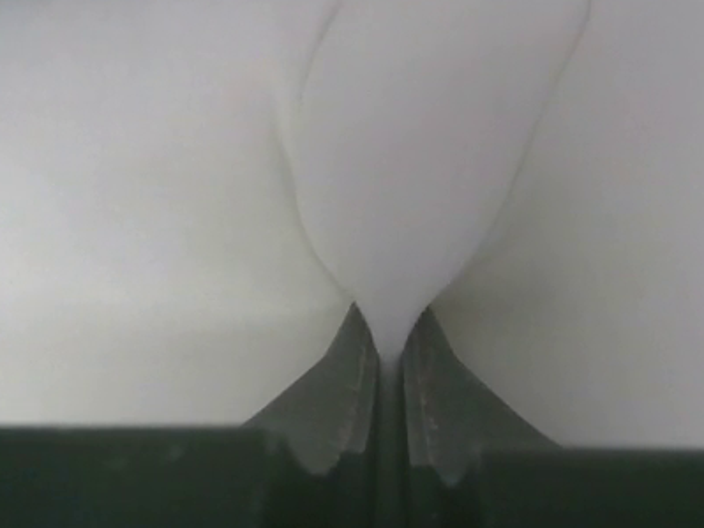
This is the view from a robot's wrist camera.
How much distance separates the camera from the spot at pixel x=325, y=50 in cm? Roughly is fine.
18 cm.
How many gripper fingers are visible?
Two fingers
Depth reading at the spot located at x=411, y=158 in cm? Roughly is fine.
18 cm.
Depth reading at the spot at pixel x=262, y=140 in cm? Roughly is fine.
18 cm.
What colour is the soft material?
The soft material is white.
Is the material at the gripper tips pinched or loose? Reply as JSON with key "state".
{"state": "pinched"}
